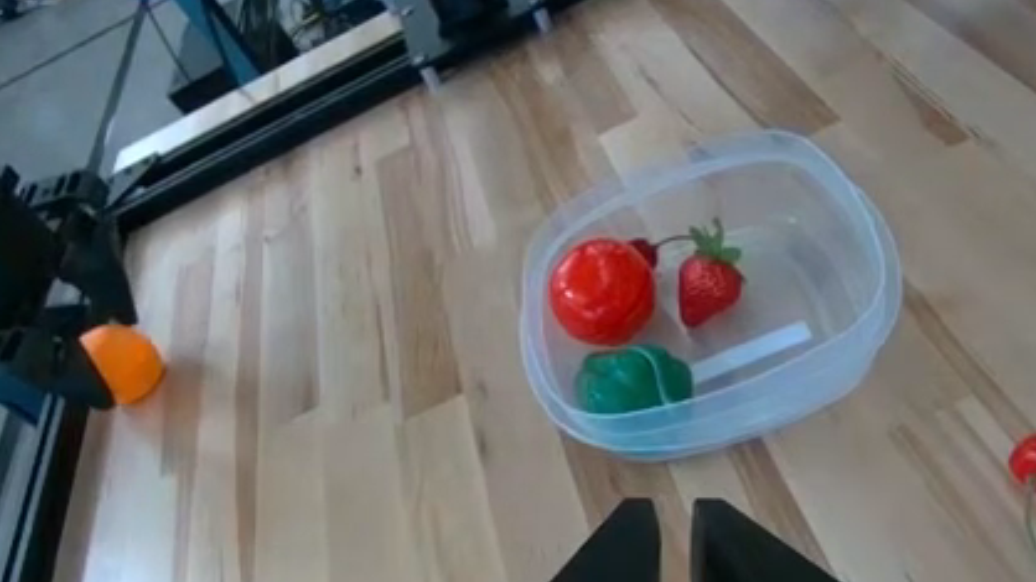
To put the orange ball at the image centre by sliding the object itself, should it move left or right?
right

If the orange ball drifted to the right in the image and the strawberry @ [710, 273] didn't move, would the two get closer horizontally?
yes

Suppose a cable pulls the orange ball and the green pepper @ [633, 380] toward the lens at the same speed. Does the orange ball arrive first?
no

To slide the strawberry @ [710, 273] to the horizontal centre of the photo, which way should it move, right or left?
left

